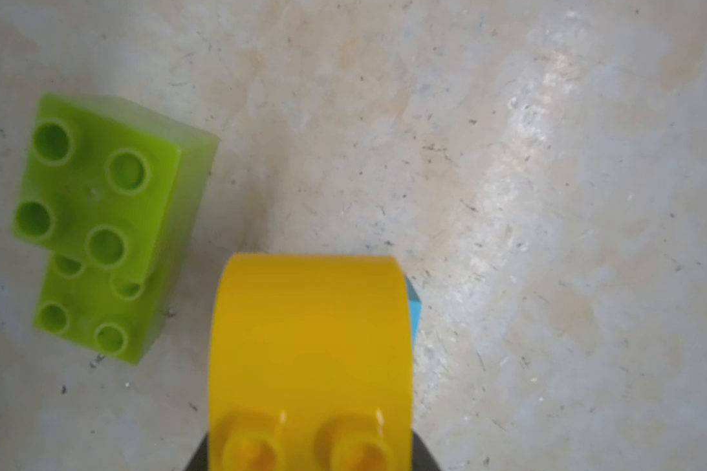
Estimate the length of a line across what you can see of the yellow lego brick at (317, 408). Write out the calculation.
Real span ≈ 3.0 cm
Edge pixels: (209, 408), (411, 408)
Apparent span = 411 - 209 = 202 px
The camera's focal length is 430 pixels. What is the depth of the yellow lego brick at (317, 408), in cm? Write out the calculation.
Distance = focal length * real span / apparent span = 430 * 3.0 / 202 = 6.4 cm
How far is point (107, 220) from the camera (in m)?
0.10
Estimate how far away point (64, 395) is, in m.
0.14
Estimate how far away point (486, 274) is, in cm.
13.3
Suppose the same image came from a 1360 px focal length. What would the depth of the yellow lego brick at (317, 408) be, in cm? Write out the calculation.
Distance = focal length * real span / apparent span = 1360 * 3.0 / 202 = 20.2 cm
